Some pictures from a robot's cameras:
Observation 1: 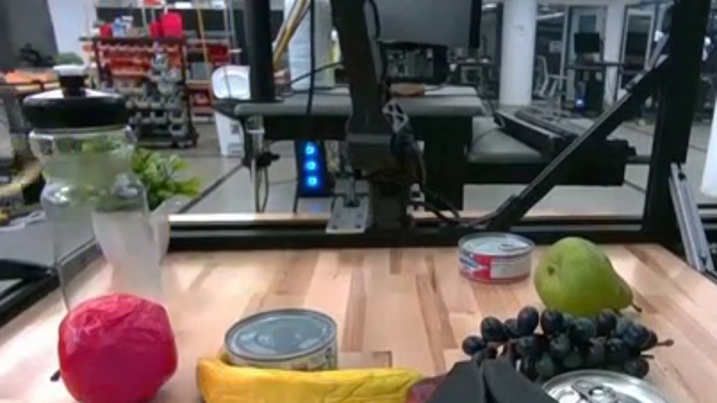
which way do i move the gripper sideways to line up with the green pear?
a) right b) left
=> a
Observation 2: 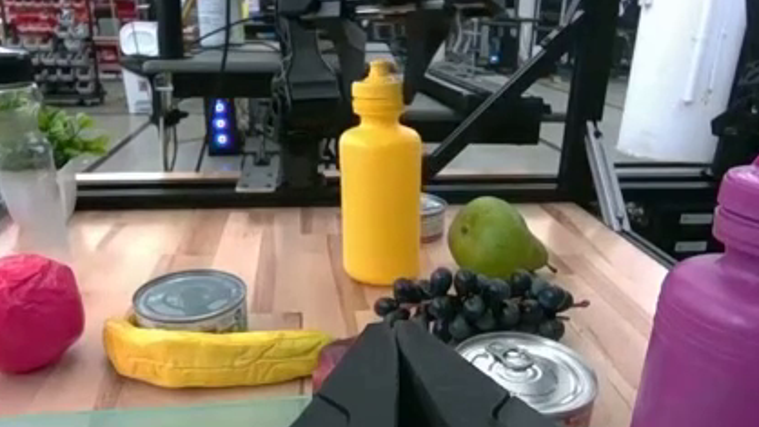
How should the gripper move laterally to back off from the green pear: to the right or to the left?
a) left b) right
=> a
